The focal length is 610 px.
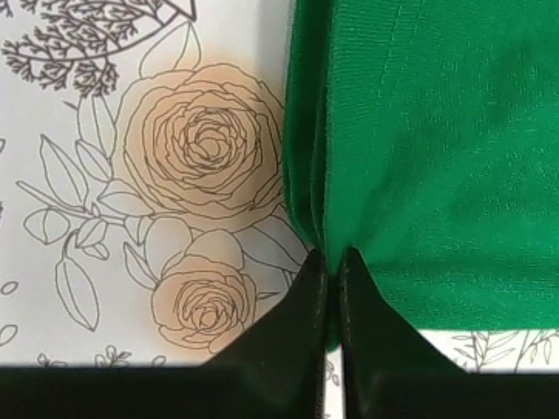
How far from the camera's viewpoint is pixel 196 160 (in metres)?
0.142

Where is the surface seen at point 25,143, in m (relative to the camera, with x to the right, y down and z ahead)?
(-0.055, -0.015, 0.138)

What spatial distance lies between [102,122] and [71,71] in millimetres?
12

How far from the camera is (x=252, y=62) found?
0.438ft

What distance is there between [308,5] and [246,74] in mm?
20

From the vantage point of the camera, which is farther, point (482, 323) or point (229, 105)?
point (482, 323)

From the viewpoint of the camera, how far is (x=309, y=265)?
0.434 feet

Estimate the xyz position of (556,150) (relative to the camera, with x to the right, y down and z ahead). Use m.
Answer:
(0.067, -0.014, 0.139)

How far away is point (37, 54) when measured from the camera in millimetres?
131

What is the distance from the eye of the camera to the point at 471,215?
0.144m

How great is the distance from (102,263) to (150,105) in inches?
1.60

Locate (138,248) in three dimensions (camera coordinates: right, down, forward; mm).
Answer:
(-33, 9, 149)

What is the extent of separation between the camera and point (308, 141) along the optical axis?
138 mm

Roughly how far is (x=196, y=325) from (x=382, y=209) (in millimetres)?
56

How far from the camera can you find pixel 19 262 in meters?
0.149

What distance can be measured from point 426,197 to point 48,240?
89mm

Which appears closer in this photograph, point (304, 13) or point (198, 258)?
point (304, 13)

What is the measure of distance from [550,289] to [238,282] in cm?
8.1

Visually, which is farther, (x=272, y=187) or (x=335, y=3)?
(x=272, y=187)

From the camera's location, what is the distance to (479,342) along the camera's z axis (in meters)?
0.166

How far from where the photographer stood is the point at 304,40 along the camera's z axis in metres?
0.130
